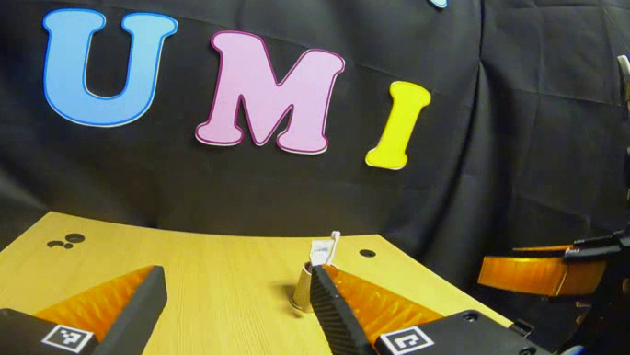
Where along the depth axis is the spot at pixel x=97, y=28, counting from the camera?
44.5 centimeters
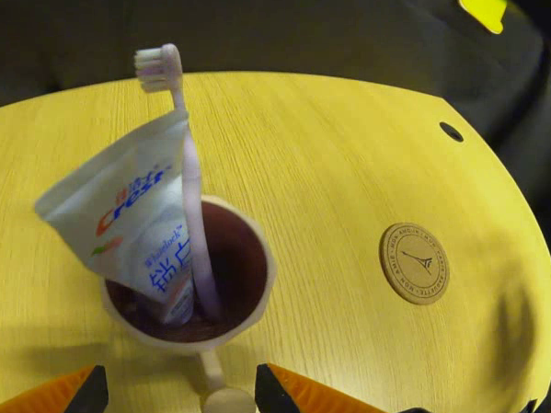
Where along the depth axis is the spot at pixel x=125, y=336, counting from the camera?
16.6 centimeters
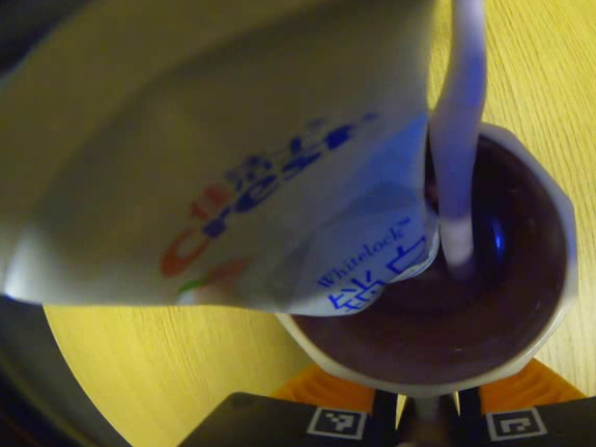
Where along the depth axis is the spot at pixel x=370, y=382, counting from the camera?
8.0 centimeters
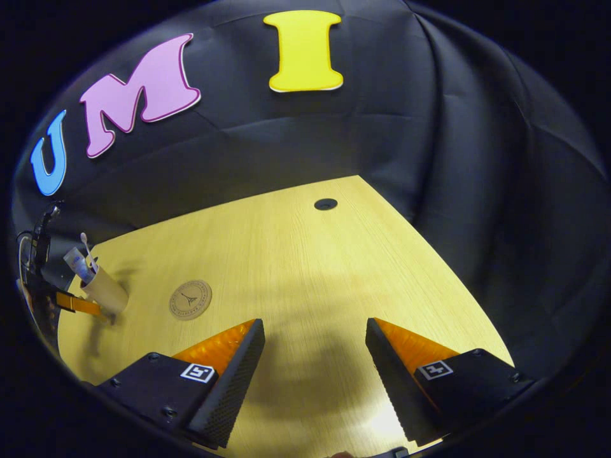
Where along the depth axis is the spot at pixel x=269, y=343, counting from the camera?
21.1 centimeters
